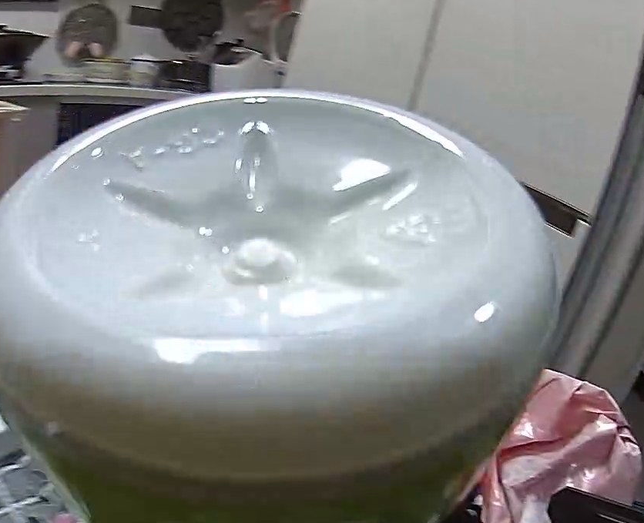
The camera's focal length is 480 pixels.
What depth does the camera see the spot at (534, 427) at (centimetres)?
19.7 cm
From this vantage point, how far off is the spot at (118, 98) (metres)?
1.377 m
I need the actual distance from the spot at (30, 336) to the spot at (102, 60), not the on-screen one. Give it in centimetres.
205.1 cm
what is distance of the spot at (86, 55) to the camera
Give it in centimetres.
167.4 cm
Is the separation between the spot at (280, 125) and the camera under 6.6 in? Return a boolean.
true
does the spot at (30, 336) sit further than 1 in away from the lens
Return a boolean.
true
